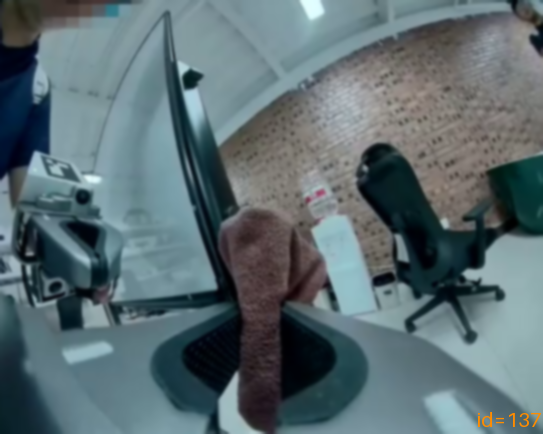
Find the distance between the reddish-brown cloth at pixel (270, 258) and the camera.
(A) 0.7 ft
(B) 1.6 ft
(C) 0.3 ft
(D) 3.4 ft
(C) 0.3 ft
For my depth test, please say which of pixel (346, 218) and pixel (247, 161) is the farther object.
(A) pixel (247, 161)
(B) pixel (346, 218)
(A) pixel (247, 161)
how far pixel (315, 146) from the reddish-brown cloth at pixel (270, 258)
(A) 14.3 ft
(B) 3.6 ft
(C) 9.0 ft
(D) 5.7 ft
(D) 5.7 ft
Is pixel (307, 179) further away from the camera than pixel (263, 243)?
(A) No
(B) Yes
(B) Yes
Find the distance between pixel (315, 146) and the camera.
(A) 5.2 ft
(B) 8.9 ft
(A) 5.2 ft
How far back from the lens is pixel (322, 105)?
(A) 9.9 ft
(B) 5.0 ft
(B) 5.0 ft
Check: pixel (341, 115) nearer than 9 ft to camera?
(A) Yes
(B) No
(A) Yes
